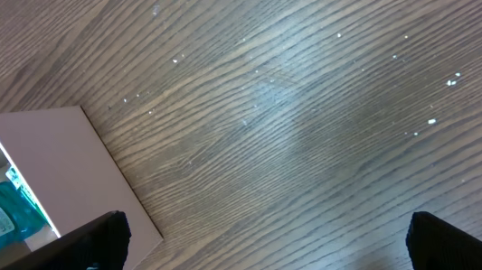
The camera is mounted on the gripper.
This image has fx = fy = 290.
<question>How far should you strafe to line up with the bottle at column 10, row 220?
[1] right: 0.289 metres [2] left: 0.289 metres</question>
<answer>[2] left: 0.289 metres</answer>
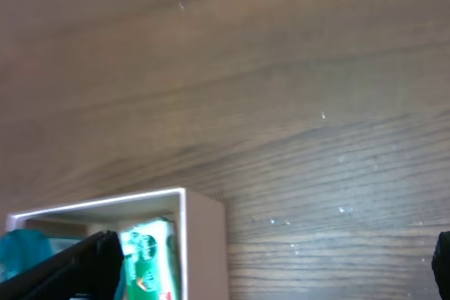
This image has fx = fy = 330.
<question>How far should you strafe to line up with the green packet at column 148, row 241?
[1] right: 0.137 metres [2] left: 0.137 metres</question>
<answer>[2] left: 0.137 metres</answer>
